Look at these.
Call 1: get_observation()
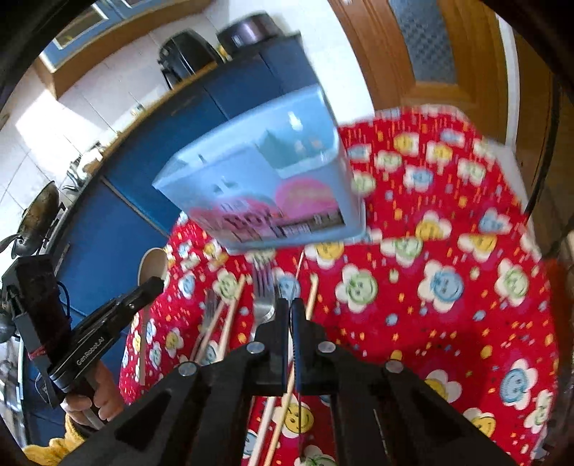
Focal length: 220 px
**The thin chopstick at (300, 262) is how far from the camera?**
roughly 0.218 m

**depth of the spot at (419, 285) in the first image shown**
roughly 0.153 m

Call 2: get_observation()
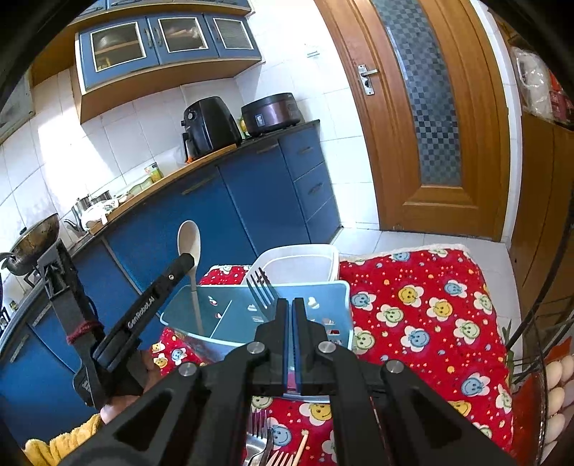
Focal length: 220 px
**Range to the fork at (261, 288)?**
roughly 0.199 m

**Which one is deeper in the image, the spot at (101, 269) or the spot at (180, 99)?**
the spot at (180, 99)

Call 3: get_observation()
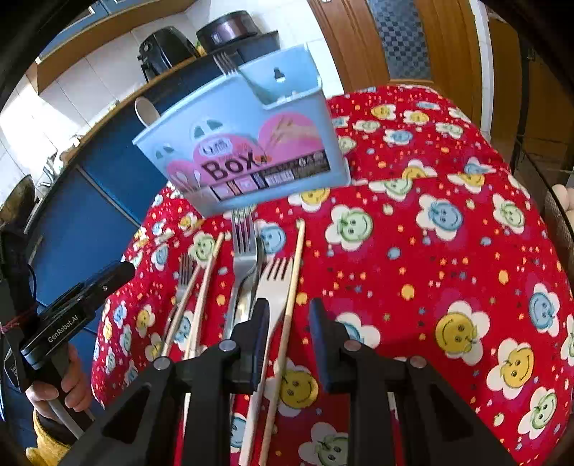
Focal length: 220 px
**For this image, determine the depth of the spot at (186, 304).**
roughly 0.198 m

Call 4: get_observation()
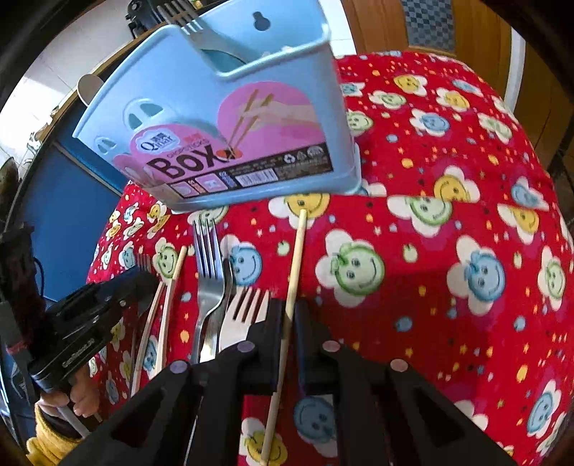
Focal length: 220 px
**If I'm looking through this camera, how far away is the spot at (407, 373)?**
roughly 0.058 m

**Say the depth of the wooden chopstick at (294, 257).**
roughly 0.126 m

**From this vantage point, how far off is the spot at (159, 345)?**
roughly 0.134 m

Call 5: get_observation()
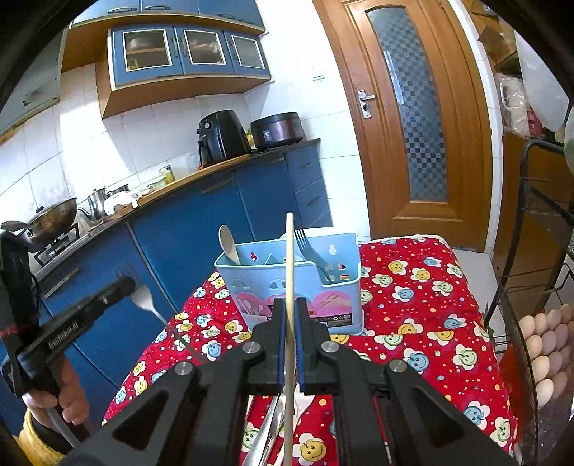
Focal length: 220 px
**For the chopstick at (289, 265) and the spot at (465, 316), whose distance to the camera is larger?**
the spot at (465, 316)

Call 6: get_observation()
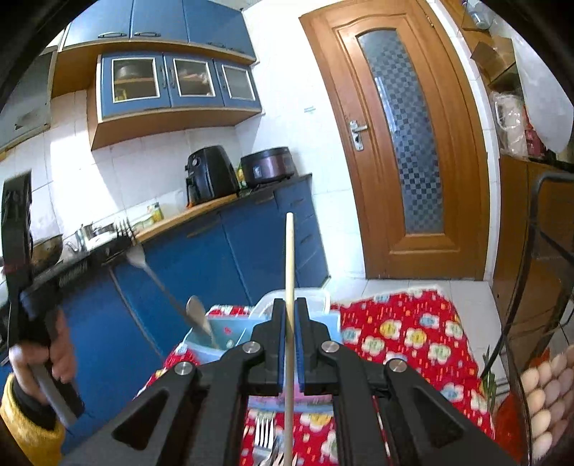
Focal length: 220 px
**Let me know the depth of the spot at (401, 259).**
roughly 1.283 m

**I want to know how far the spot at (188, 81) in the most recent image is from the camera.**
roughly 0.831 m

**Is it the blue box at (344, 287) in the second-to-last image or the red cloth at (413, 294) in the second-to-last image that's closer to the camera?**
the blue box

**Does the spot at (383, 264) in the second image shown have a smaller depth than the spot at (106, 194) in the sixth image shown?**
yes

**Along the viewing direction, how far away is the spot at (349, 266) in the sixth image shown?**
roughly 1.549 m

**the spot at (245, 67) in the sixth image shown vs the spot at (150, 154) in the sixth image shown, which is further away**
the spot at (245, 67) in the sixth image shown

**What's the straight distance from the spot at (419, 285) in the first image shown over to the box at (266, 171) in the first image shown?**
roughly 0.150 m

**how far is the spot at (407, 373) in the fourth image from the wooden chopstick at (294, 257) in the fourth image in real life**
roughly 0.086 m

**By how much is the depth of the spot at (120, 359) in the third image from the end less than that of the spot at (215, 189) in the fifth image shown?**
0.632 m

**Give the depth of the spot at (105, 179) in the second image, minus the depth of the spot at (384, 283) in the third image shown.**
0.618 m

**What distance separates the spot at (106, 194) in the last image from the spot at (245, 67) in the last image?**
roughly 1.244 m

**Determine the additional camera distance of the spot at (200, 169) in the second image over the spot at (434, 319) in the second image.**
roughly 0.435 m

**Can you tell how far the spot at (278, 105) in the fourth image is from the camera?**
roughly 0.084 m

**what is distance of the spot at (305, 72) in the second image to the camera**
roughly 0.991 m

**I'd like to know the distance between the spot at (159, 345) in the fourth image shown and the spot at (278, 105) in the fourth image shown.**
roughly 0.173 m

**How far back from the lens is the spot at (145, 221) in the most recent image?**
roughly 0.910 m

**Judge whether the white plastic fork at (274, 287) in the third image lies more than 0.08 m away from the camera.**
yes

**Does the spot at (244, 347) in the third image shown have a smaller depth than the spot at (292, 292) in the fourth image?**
yes

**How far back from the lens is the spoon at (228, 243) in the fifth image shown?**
roughly 0.323 m

